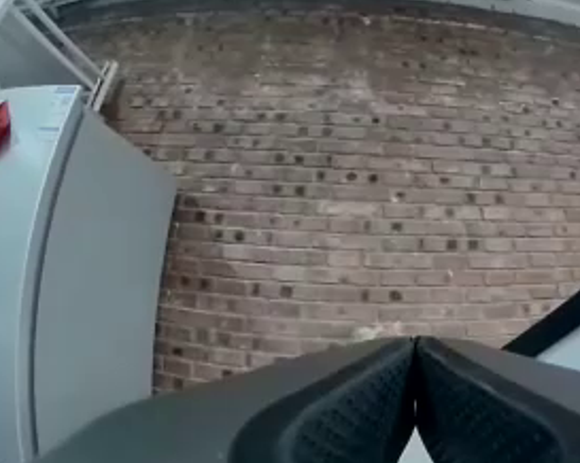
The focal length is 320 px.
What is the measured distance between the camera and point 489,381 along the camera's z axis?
0.204 ft

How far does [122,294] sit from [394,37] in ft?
4.73

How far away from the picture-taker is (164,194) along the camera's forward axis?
3.780 feet

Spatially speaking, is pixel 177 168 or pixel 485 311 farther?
pixel 177 168

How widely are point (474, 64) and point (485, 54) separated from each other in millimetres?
100

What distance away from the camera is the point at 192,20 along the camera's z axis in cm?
150.2

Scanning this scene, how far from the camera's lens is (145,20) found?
1.57 metres

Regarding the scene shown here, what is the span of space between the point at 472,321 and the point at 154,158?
1.37m

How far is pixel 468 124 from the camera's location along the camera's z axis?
1.10 m

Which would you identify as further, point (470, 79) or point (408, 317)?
point (470, 79)

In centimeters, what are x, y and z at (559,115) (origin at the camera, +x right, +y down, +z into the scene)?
(115.8, -50.3, 101.3)

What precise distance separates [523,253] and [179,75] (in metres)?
1.65

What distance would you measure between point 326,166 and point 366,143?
18.0 cm

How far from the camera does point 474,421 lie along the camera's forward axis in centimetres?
6.4

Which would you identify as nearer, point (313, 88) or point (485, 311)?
point (485, 311)

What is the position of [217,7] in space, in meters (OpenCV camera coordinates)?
(-0.446, -1.108, 1.493)

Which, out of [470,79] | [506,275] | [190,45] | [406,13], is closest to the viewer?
[506,275]

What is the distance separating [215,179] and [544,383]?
50.83 inches

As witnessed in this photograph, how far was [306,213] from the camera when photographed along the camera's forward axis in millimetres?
1176

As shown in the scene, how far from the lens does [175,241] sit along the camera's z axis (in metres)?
1.27

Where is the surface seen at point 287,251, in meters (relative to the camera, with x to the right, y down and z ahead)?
(-0.009, 0.070, 1.165)

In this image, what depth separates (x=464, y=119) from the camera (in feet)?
3.65

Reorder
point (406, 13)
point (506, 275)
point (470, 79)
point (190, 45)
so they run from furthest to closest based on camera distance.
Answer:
point (190, 45) > point (406, 13) > point (470, 79) > point (506, 275)
